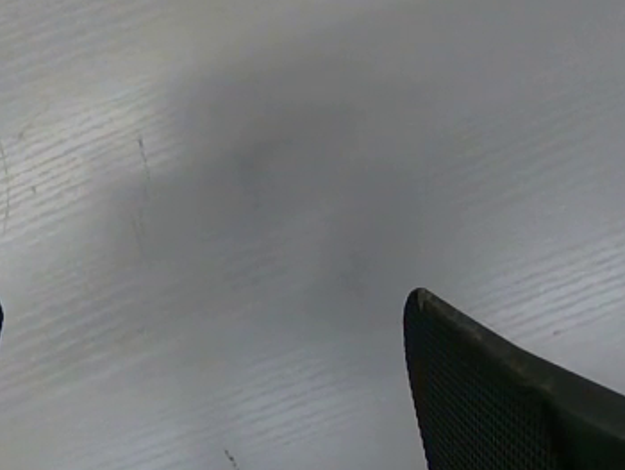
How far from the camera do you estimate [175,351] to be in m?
0.28

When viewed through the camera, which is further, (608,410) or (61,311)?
(61,311)

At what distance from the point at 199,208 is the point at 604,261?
6.66 inches

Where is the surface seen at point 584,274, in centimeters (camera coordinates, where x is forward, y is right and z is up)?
(30.6, 11.2, -1.6)

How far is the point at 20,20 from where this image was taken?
0.25m

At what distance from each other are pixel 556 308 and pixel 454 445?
7.99 inches

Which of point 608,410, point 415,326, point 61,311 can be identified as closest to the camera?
point 608,410

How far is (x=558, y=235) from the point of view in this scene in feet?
0.99

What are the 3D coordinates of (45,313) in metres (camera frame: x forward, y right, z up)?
(0.270, -0.106, -0.031)

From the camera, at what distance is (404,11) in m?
0.28

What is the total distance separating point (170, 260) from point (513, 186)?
0.14m

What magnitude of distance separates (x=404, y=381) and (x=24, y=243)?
0.541ft

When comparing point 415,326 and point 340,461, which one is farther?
point 340,461

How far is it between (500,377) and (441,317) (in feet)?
0.09

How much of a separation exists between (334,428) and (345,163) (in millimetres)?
110

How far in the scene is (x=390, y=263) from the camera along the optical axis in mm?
291

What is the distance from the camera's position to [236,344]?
0.935 feet

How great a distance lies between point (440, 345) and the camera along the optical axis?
0.13 metres

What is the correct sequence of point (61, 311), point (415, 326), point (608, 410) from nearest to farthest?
point (608, 410) < point (415, 326) < point (61, 311)

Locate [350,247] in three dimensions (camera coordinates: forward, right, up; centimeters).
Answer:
(28.7, 1.5, -0.5)

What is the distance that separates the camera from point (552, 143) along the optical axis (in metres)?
0.29

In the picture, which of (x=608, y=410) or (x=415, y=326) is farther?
(x=415, y=326)

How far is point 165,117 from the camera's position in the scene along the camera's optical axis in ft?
0.88
